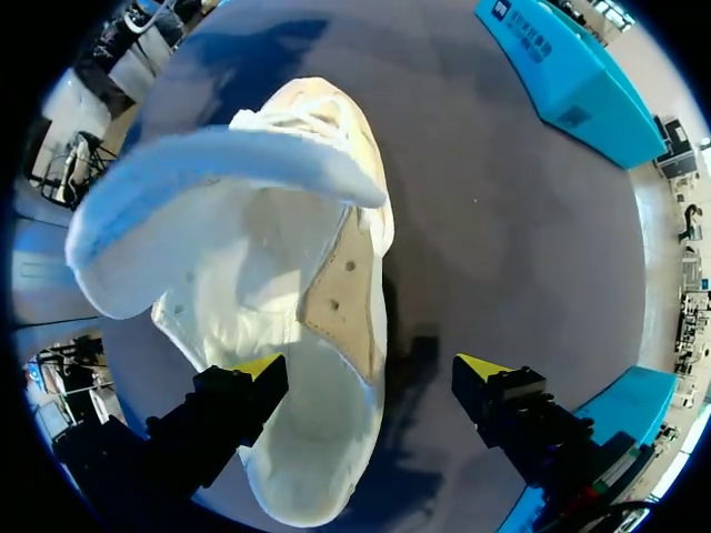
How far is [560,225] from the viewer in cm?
19.7

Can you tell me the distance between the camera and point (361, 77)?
0.620 feet

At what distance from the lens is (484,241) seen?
18.9 cm

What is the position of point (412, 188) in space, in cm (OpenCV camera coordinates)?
(3.5, -7.2, 18.7)

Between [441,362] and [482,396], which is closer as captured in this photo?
[482,396]

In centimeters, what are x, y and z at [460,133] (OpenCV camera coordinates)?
(9.0, -14.0, 19.3)

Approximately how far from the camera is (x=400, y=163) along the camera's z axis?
187mm

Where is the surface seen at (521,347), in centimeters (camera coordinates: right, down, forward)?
(14.9, 7.3, 18.9)

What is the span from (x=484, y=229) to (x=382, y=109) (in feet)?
0.497

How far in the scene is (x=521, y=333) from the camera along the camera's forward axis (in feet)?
0.620

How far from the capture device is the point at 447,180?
18.9 centimetres

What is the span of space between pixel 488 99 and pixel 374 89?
0.139 meters

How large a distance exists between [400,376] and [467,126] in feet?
0.828

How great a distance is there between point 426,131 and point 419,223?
0.096 m

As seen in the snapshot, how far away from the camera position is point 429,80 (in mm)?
194

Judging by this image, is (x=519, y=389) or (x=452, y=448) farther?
(x=452, y=448)

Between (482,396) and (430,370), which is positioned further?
(430,370)

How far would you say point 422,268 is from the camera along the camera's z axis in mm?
185

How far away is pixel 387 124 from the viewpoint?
0.188 meters

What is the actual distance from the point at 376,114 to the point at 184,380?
0.329 metres

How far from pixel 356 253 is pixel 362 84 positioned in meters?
0.218
